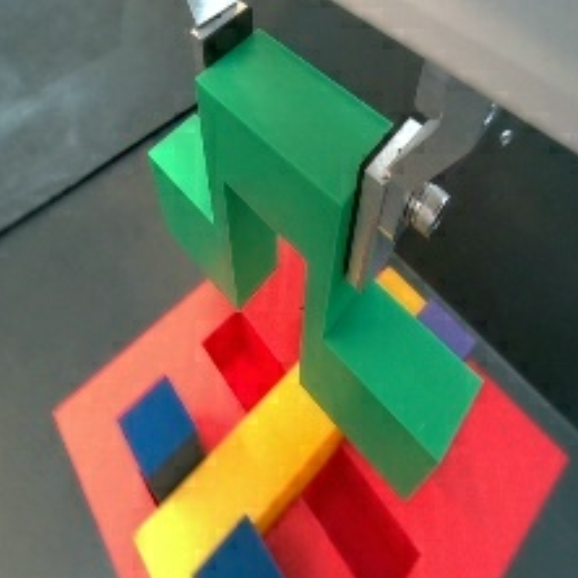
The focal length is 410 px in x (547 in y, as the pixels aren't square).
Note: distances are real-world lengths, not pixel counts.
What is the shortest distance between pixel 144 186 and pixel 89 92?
0.103m

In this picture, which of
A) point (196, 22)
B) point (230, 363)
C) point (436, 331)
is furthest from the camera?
point (230, 363)

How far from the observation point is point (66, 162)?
428mm

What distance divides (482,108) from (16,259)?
17.08 inches

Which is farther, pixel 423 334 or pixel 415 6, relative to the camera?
pixel 423 334

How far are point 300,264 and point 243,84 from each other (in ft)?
0.622

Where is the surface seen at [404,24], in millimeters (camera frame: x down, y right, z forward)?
(-36, 21, 73)

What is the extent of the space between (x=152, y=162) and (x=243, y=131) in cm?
9.1

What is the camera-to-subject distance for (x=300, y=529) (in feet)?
0.755

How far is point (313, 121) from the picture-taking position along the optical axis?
4.87 inches

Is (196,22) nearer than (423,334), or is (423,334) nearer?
(196,22)

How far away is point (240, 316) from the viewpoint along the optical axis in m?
0.303

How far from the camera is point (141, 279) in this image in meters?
0.377

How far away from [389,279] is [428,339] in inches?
4.72

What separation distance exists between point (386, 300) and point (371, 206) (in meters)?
0.059

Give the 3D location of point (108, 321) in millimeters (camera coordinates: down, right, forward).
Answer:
(22, -162, 356)

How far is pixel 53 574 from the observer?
0.266 metres

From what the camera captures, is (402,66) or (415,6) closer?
(415,6)

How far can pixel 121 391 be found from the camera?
268 mm

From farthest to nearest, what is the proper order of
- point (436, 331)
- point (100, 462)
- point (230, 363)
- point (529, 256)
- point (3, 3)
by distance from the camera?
point (3, 3), point (230, 363), point (529, 256), point (100, 462), point (436, 331)

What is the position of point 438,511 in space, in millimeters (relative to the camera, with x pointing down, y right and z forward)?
(95, 85, 236)

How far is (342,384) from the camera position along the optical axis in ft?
0.530

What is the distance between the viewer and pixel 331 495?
27.2 cm
